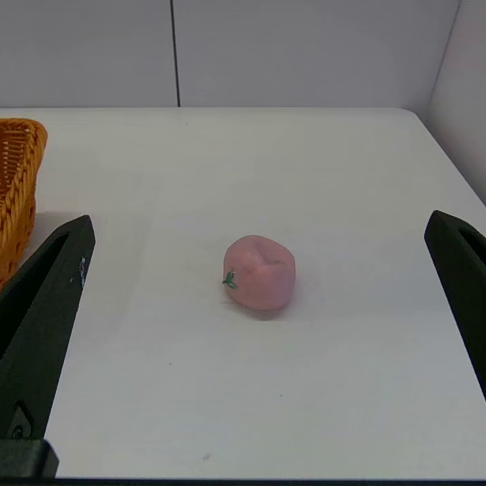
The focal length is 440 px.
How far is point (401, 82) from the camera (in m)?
0.63
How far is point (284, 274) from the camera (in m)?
0.31
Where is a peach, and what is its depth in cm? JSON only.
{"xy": [260, 272], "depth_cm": 30.7}
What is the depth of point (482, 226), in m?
0.42
